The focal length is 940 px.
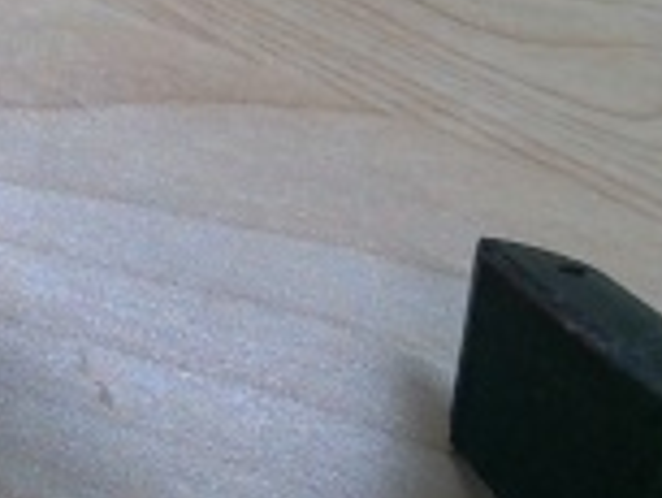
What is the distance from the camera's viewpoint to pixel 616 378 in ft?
0.253

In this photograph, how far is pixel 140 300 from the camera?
114mm

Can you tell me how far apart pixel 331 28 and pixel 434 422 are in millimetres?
61

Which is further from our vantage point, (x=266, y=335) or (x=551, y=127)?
(x=551, y=127)

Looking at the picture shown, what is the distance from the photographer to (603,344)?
0.261ft

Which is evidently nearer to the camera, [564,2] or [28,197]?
[28,197]

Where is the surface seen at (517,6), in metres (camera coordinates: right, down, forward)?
(0.027, -0.036, 0.152)

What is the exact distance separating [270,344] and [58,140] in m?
0.040

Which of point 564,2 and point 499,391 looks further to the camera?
point 564,2

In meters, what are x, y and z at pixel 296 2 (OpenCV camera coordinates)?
(-0.006, -0.037, 0.144)

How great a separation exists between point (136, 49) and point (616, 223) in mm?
69

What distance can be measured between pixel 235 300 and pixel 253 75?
0.036 m

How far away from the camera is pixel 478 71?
143mm

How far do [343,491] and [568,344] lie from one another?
0.036 metres

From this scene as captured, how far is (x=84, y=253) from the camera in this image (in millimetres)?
116

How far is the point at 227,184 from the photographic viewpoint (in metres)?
0.125

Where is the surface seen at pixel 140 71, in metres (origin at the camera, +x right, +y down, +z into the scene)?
(-0.027, -0.025, 0.132)

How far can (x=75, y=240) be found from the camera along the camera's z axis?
0.382 ft

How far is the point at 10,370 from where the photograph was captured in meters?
0.106

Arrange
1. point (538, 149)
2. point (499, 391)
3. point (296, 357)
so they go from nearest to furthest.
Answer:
point (499, 391), point (296, 357), point (538, 149)

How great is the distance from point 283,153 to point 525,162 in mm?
33

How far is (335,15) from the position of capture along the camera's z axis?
0.474 feet

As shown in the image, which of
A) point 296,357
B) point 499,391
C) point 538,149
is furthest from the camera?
point 538,149
